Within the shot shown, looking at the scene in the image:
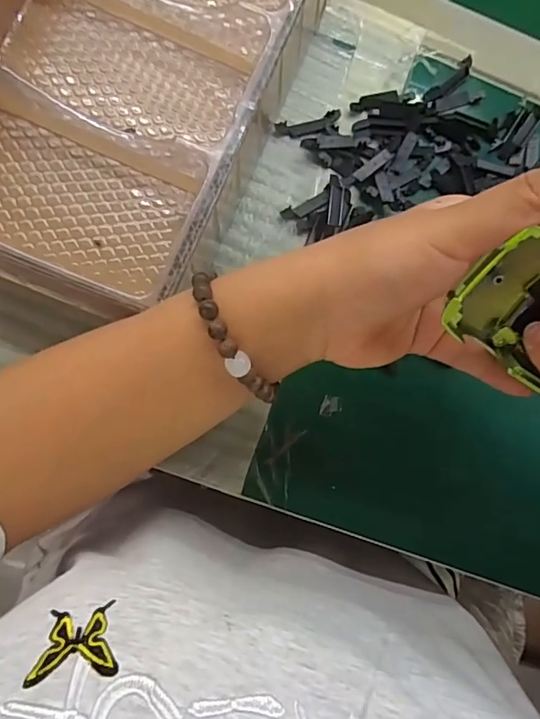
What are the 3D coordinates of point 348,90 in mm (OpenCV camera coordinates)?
(48, -166, 307)

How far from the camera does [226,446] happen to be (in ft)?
0.929

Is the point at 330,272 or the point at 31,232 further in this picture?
the point at 31,232

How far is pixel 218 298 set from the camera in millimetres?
205

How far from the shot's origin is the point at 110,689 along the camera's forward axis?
0.152 meters

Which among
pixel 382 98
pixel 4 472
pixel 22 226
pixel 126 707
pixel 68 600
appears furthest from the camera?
pixel 382 98

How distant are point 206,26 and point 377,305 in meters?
0.215

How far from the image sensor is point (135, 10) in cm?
28.7

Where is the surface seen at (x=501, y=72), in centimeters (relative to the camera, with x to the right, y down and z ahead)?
(15.0, -18.5, 32.2)

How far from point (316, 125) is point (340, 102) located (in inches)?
0.83

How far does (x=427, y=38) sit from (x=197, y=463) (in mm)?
300

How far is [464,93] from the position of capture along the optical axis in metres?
0.316

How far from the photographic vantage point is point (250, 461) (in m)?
0.284

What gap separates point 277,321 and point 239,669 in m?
0.129

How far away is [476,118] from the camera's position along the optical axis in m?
0.317

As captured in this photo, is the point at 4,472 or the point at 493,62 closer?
the point at 4,472

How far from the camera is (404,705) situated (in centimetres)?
19.0

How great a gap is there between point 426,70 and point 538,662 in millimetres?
1089

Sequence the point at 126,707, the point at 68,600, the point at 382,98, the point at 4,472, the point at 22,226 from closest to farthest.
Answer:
the point at 126,707, the point at 68,600, the point at 4,472, the point at 22,226, the point at 382,98

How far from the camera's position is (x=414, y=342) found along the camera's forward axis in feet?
0.769

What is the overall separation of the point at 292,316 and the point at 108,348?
3.21 inches

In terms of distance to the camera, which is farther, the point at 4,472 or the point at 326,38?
the point at 326,38

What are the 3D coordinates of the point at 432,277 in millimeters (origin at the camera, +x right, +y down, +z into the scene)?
(60, -30, 185)
